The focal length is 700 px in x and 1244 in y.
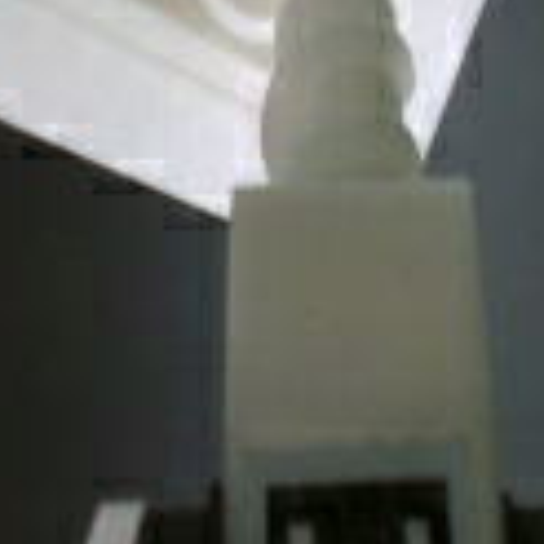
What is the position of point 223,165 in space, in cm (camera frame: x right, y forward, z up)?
(-1.2, 16.6, 1.4)

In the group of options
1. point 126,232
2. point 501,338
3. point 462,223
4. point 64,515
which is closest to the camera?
point 462,223

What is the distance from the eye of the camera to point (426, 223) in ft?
0.255

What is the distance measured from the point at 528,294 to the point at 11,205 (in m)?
0.159

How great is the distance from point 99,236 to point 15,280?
28mm

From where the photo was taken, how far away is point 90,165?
200 millimetres

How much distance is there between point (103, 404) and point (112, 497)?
0.029m

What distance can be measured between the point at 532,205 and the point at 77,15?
0.446ft

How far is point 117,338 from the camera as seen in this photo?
0.228 metres

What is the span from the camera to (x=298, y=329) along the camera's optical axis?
7.5 cm

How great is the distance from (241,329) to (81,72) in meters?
0.091

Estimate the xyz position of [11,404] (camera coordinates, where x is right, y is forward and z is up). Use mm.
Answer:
(-86, 239, -24)

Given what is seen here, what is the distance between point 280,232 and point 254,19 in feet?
0.245

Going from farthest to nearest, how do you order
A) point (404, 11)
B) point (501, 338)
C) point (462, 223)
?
point (501, 338) > point (404, 11) > point (462, 223)

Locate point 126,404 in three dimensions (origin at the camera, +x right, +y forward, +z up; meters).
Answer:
(-0.049, 0.240, -0.025)

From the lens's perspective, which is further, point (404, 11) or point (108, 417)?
point (108, 417)

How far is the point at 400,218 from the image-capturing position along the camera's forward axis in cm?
7.8

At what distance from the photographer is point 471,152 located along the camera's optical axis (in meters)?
0.200

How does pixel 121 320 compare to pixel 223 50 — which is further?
pixel 121 320

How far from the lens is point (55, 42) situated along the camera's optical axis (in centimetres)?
15.1

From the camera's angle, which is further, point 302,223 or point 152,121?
point 152,121

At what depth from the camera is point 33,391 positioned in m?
0.237

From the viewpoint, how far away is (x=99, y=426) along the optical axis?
0.803ft
